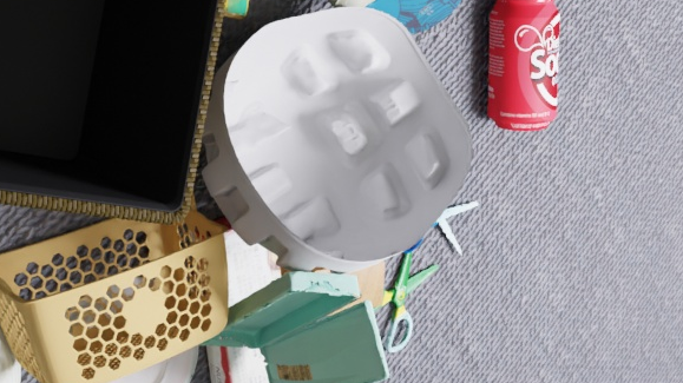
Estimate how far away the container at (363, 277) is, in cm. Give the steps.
Edges: (274, 267), (386, 265)
Actual size ≈ 11.2 cm
Size in pixels = √((386 − 274)² + (267 − 265)²) = 112 px
Focal length ≈ 1080 px
Distance from the camera = focal length × actual size / size in pixels = 1080 × 11.2 / 112 = 108.0 cm
